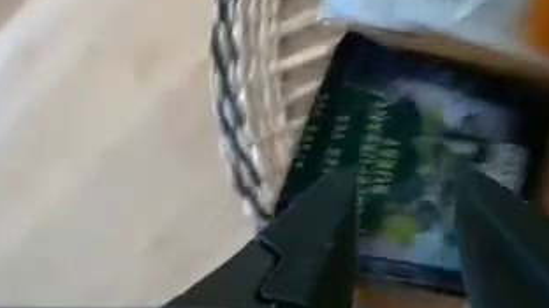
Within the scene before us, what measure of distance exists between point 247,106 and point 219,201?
43 millimetres

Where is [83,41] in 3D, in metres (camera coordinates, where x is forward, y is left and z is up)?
(0.282, 0.089, 0.054)

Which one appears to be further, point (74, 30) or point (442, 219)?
point (74, 30)

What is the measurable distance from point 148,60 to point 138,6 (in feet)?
0.088

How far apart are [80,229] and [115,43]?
0.285 feet

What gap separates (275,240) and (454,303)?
10.9 cm

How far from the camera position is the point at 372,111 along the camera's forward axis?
0.543 feet

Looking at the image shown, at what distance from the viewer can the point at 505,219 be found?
0.080 meters

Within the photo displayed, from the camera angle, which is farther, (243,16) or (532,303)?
(243,16)

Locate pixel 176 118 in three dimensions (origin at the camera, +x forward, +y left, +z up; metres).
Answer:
(0.262, 0.042, 0.016)

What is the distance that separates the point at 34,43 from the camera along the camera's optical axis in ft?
0.962

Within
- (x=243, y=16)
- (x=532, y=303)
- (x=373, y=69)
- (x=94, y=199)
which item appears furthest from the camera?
(x=94, y=199)

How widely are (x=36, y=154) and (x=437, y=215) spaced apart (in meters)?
0.203

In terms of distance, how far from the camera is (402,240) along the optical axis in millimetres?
167

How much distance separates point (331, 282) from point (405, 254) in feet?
0.329

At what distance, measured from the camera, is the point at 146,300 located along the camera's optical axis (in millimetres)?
266

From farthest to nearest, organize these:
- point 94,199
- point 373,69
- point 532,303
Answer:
point 94,199, point 373,69, point 532,303

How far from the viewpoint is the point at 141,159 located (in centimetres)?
26.9

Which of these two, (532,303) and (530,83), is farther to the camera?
(530,83)

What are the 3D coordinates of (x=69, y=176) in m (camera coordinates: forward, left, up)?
(0.283, 0.093, -0.010)

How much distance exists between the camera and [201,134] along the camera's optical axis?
257mm

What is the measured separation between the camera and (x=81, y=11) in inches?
11.16

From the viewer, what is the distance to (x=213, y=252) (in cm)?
25.4
